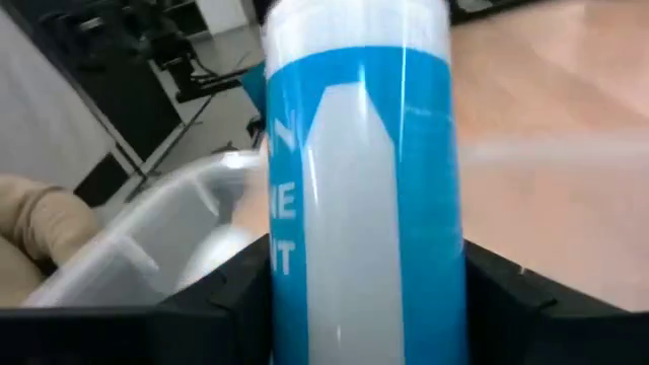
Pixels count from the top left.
Is pixel [473, 294] nearer to the camera than pixel [87, 226], or the other way round? pixel [473, 294]
Compare the depth of pixel [464, 163] and pixel [505, 17]. Which is farther? pixel [505, 17]
Estimate the camera's range to pixel [483, 188]. roughly 27.5 cm
